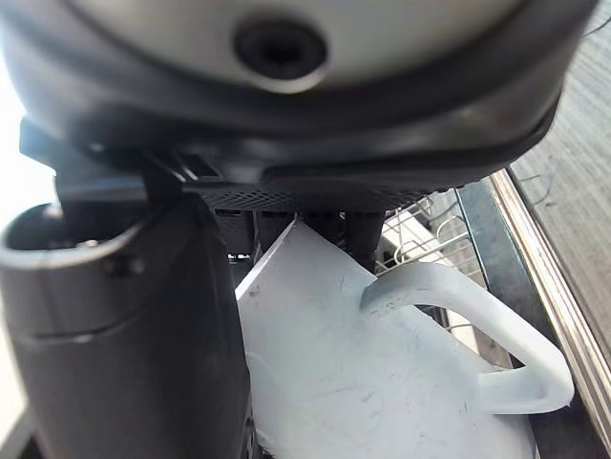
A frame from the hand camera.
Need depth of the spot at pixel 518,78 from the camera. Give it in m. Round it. The spot at pixel 518,78 sits 0.05 m from the camera.
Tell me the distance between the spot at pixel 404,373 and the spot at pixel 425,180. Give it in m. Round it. From the spot at pixel 404,373 to the spot at pixel 425,180 it is 0.08 m.
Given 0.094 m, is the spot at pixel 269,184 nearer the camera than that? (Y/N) Y.
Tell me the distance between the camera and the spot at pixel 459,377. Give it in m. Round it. From the lens, the spot at pixel 459,377 is about 0.12 m away.
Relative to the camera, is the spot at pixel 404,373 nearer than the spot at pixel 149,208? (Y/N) N.
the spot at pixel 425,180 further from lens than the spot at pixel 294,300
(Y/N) N.
